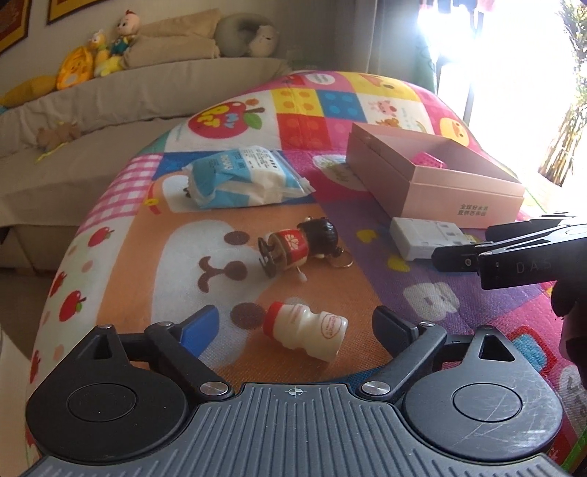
which is deeper the colourful play mat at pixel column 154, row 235 or the small white drink bottle
Answer in a sentence.

I'd go with the colourful play mat.

